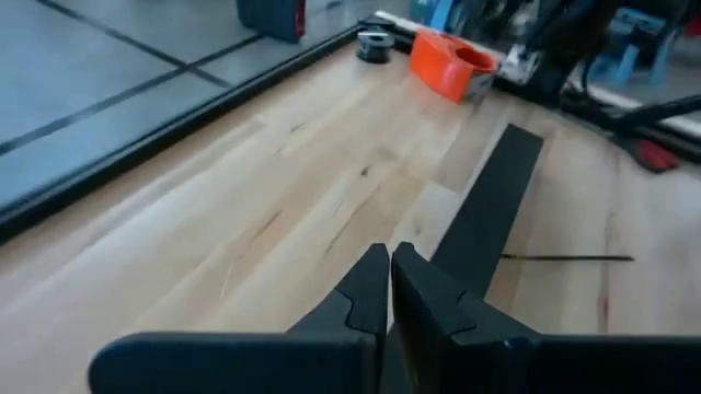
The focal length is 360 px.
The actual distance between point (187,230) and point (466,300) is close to 32.7 centimeters.
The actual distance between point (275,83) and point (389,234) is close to 31.9 centimeters.
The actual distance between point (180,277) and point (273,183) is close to 14.2 centimeters.
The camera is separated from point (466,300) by 7.0 centimeters.
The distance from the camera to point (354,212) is 38.8 centimeters.
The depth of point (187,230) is 34.2 centimeters.
